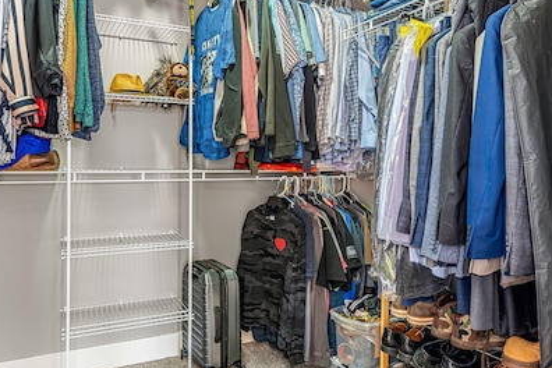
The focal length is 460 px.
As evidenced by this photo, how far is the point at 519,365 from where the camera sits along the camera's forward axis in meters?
1.49

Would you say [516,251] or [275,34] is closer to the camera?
[516,251]

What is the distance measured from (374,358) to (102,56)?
6.55ft

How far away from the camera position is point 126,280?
95.4 inches

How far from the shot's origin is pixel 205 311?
7.48 ft

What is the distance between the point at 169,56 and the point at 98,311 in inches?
56.5

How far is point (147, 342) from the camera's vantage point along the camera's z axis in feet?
8.10

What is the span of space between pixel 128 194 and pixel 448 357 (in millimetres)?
1670

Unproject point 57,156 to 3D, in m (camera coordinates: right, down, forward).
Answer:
(-1.03, -0.13, 2.05)

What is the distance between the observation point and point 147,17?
2.40 meters

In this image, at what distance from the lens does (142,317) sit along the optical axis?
95.6 inches

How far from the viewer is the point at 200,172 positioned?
239 centimetres

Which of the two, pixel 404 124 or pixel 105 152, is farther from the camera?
pixel 105 152

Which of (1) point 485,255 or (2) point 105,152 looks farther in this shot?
(2) point 105,152

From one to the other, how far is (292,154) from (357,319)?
84 centimetres

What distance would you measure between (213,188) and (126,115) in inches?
25.9

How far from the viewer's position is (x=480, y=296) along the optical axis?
1407mm

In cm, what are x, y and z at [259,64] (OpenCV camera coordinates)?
(-8, -58, 219)

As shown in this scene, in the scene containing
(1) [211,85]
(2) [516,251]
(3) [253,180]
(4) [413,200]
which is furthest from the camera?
(3) [253,180]

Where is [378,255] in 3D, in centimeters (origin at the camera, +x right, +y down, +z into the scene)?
(40, 28, 188)

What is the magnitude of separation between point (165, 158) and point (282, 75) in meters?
0.80

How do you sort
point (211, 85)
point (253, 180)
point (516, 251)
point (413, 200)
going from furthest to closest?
point (253, 180)
point (211, 85)
point (413, 200)
point (516, 251)

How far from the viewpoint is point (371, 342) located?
219 cm
